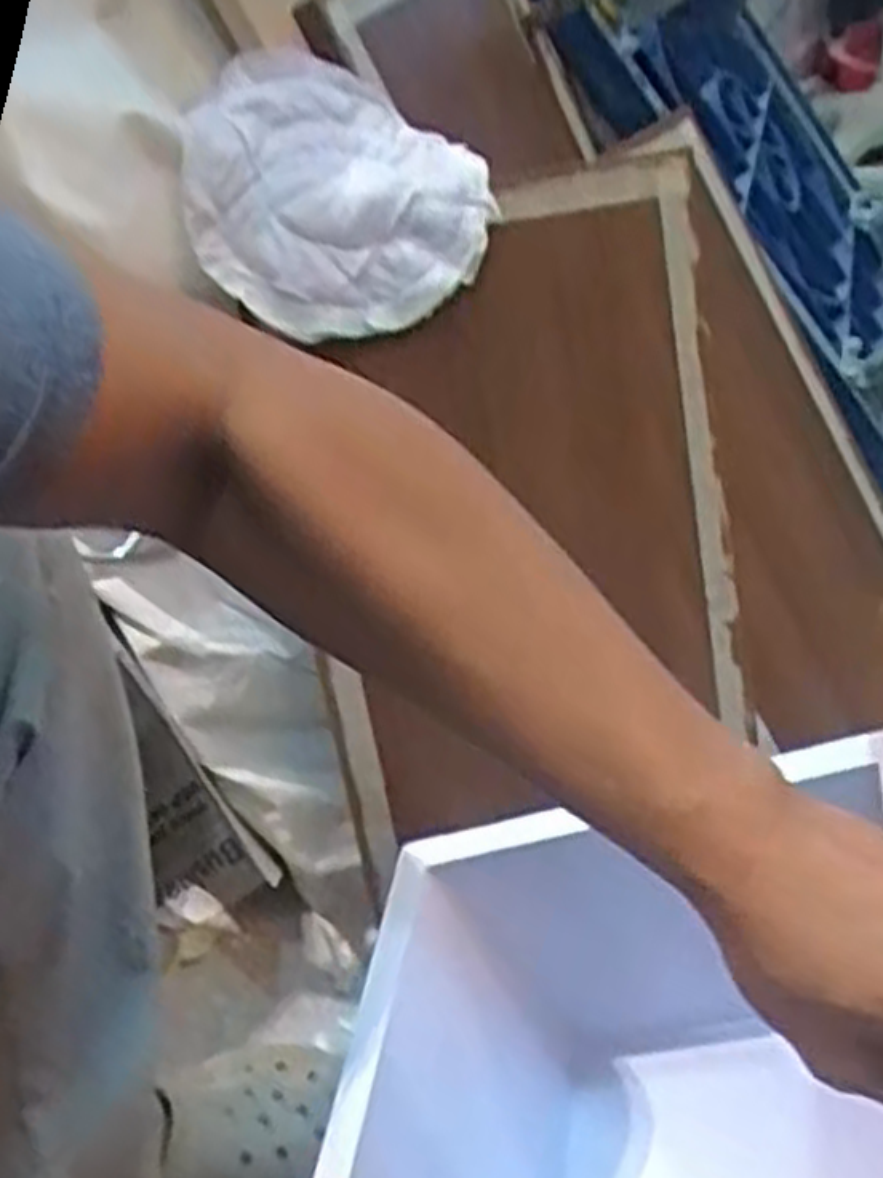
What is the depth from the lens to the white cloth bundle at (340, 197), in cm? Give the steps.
Edge pixels: (181, 203), (497, 203)
Actual size parallel to the image plane ≈ 18.3 cm
Size in pixels = 497 − 181 = 316 px
Focal length ≈ 1200 px
Distance from the camera = focal length × actual size / size in pixels = 1200 × 18.3 / 316 = 69.5 cm
